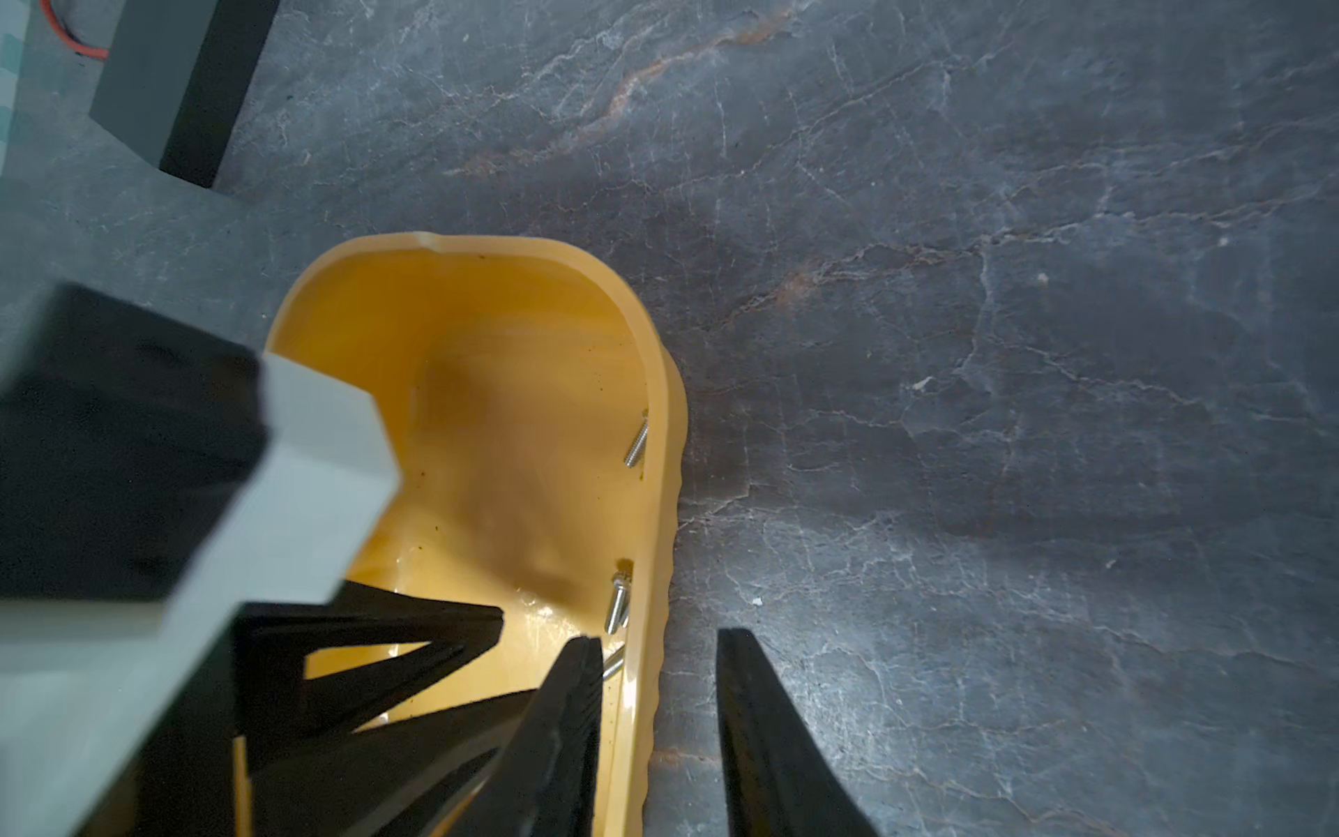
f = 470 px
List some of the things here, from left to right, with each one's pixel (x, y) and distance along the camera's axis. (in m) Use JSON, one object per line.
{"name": "black rectangular box", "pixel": [174, 84], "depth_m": 0.283}
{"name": "yellow plastic bin", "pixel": [533, 409], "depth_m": 0.215}
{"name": "small metal screw", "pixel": [618, 613], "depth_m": 0.192}

